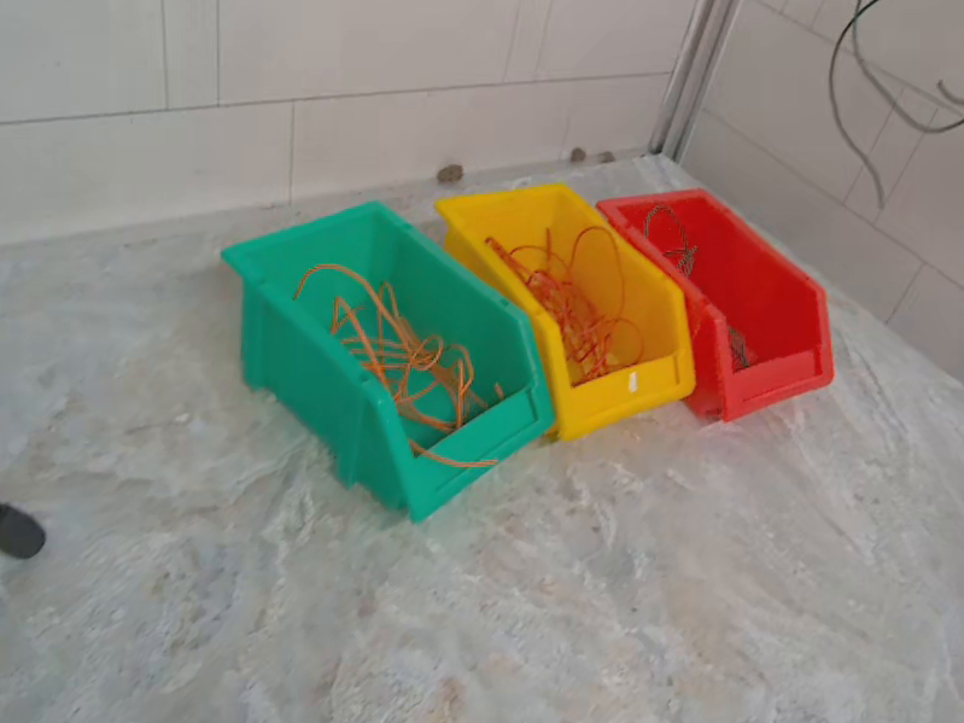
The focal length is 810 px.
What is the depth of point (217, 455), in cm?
45.1
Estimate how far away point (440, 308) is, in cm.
52.0
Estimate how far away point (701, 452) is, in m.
0.551
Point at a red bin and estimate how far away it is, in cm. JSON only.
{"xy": [753, 303], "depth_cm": 63.4}
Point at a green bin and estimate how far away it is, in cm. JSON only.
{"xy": [294, 359], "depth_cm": 45.8}
